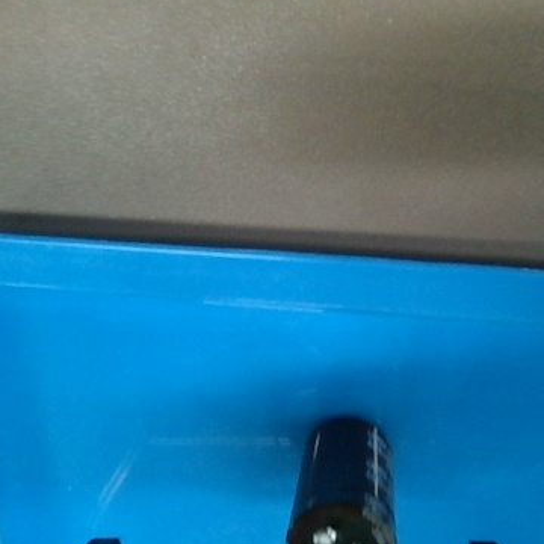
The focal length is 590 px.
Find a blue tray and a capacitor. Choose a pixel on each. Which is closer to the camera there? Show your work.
Blue tray: at (117, 377), depth ≈ 19.5 cm
Capacitor: at (345, 502), depth ≈ 15.7 cm
Depths: 15.7 < 19.5
Closer: capacitor
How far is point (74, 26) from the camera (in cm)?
15.4
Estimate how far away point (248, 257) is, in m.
0.144
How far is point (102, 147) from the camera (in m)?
0.167
